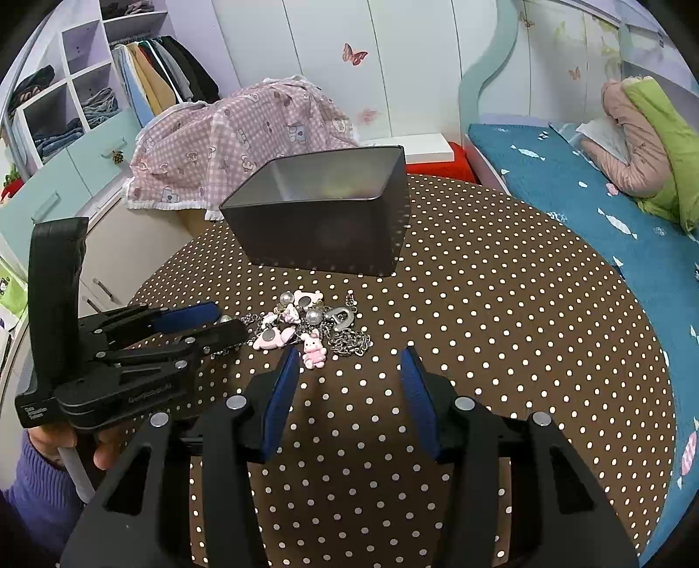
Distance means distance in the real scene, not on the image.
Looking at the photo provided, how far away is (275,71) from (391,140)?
0.734 m

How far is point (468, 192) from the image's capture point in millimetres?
258

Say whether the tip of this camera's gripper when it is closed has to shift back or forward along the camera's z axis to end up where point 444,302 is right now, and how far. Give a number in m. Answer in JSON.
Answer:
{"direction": "forward", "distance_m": 0.048}

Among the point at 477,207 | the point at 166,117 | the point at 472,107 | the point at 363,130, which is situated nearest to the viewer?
the point at 477,207

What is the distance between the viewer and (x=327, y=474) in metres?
0.119

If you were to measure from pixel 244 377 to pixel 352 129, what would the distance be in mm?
1181

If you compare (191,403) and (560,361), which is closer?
(560,361)

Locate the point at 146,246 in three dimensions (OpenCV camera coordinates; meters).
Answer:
(-0.747, -0.142, 0.786)

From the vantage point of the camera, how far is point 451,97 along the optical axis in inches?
41.76

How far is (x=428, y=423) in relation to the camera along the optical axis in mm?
75

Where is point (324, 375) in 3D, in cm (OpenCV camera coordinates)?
(-1.5, 5.7, 16.1)

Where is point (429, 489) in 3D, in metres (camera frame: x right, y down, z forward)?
(0.041, 0.103, 0.102)

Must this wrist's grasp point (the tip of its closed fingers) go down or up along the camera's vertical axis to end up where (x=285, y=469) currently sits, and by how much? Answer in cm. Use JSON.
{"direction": "down", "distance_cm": 6.8}

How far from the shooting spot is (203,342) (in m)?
0.153

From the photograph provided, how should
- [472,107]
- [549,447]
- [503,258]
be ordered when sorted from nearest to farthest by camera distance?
[549,447], [503,258], [472,107]

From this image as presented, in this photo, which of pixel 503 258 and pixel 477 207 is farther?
pixel 477 207

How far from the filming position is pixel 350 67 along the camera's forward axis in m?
1.018

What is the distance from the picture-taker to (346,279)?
21.3 centimetres

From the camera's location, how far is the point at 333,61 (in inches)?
39.17

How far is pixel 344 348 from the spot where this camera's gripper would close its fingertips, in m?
0.040

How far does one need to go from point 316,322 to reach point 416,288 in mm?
75

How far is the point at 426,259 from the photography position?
20.8cm

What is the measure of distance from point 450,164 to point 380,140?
433mm

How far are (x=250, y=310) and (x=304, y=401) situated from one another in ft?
0.312

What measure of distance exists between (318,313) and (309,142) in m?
1.028

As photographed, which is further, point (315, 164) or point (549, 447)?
point (315, 164)

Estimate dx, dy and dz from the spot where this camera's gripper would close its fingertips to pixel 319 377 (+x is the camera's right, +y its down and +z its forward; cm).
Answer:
(-2.0, 2.1, 3.2)
